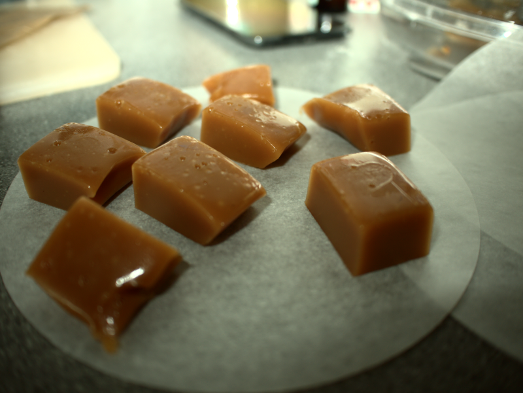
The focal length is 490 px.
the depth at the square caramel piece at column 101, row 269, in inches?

Approximately 4.0 in

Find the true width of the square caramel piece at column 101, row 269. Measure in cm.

Approximately 2.5 cm

